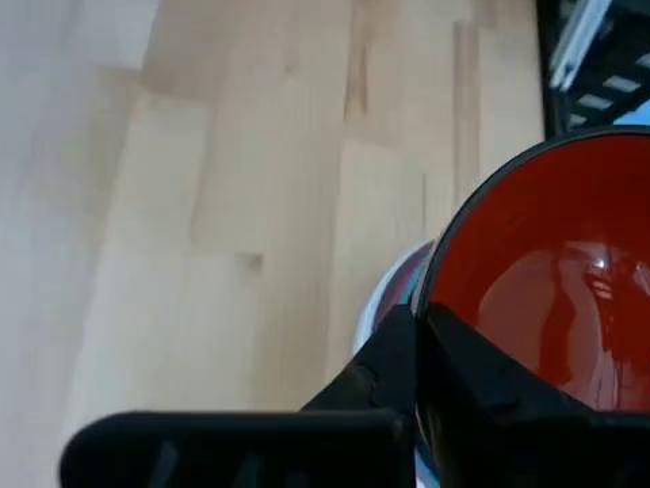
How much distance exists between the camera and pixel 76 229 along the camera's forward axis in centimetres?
27.5

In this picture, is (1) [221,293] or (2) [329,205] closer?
(1) [221,293]

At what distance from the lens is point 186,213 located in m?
0.29

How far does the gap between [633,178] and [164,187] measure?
26.0 centimetres

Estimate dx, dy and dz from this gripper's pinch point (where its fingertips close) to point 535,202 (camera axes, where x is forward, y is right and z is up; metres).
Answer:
(0.016, 0.041, 0.032)

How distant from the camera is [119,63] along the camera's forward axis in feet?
1.00

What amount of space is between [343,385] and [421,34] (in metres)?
0.38

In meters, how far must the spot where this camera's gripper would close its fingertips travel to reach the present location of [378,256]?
0.21

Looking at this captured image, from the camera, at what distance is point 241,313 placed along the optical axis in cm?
28.6

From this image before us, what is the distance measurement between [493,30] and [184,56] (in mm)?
281

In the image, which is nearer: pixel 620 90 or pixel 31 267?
pixel 31 267

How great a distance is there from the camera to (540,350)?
0.13 meters

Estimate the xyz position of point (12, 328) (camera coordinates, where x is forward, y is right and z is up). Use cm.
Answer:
(25.6, -17.0, -4.7)

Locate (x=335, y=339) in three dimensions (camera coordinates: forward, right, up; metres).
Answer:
(0.297, 0.008, -0.065)

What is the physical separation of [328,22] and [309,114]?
0.285ft

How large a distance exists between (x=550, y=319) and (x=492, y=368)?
0.262 feet

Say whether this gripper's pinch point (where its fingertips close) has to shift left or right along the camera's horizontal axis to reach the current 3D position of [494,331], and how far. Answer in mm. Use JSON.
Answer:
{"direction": "right", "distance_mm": 33}

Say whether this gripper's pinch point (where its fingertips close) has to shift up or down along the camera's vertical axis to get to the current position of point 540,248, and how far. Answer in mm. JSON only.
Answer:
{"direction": "up", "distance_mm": 19}

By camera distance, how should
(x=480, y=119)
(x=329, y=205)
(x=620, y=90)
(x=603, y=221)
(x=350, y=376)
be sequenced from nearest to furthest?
1. (x=350, y=376)
2. (x=603, y=221)
3. (x=329, y=205)
4. (x=480, y=119)
5. (x=620, y=90)

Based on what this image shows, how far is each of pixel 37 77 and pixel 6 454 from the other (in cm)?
21.9

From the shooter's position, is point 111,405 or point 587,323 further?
point 111,405

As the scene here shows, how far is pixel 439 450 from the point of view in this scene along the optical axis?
74 mm

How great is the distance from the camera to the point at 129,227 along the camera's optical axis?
0.28m

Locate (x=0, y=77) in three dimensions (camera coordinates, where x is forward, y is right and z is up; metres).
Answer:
(0.286, -0.196, 0.101)

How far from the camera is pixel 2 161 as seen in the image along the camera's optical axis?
0.28 metres

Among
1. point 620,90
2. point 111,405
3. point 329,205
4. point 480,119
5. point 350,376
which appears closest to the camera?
point 350,376

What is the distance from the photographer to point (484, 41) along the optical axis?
0.40 metres
